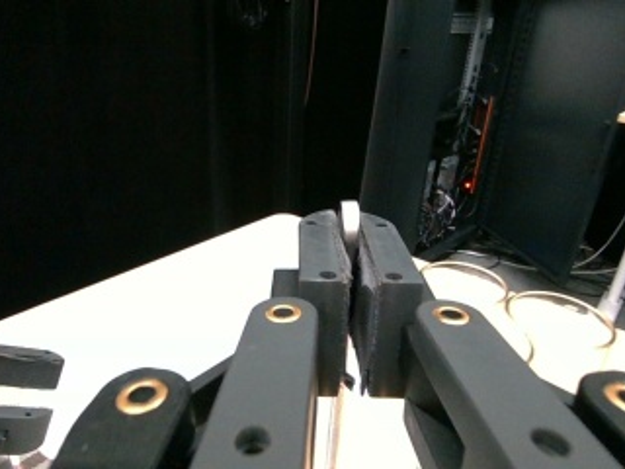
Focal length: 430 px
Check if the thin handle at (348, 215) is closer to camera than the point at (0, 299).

yes

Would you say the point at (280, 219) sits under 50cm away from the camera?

no

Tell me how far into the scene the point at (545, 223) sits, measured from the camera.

roughly 159.7cm

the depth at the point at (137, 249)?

roughly 134.7cm

